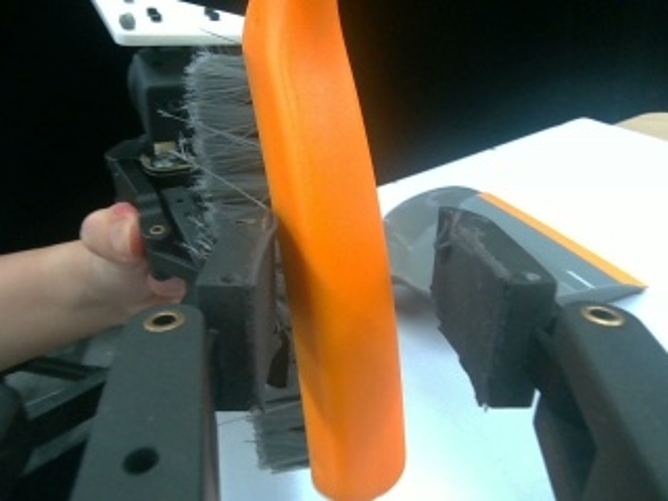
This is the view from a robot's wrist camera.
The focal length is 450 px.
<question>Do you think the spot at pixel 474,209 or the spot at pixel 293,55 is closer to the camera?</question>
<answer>The spot at pixel 293,55</answer>
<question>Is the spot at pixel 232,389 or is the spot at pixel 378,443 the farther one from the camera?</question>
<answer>The spot at pixel 378,443</answer>
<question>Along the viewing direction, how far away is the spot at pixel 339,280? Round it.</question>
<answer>About 10 centimetres</answer>
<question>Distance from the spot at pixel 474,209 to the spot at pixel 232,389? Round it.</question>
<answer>About 38 centimetres</answer>
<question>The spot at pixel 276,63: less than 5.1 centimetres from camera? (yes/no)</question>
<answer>No</answer>
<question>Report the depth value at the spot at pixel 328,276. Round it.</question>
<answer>About 10 centimetres</answer>
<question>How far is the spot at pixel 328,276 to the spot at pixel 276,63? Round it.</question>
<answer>About 5 centimetres</answer>
